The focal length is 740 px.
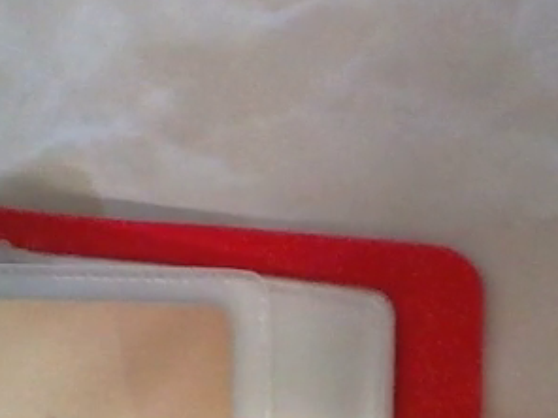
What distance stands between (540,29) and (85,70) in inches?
2.77

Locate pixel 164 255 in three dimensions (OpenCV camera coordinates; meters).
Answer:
(-0.017, 0.007, 0.117)

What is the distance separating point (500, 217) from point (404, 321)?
0.02m

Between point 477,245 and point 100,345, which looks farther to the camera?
point 100,345

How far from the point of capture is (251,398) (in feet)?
0.36

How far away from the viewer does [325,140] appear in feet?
0.34

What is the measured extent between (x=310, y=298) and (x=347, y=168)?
1.9 centimetres

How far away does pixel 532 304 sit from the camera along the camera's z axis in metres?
0.09

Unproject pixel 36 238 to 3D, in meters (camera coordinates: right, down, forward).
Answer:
(-0.040, 0.005, 0.128)

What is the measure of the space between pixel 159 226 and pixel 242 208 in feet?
0.05

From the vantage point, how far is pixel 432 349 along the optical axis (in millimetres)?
99

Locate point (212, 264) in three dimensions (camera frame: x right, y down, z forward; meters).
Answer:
(-0.010, 0.008, 0.114)

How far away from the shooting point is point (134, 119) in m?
0.12

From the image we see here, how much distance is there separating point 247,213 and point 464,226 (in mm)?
32

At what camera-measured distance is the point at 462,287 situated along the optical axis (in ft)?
0.32

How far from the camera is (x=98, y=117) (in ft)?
0.40

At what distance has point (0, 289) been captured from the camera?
13.3 centimetres

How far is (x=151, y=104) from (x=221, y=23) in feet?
0.06

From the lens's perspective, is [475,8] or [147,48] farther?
[147,48]

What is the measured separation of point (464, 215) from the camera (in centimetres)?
9.6

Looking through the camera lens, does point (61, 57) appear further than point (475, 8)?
Yes
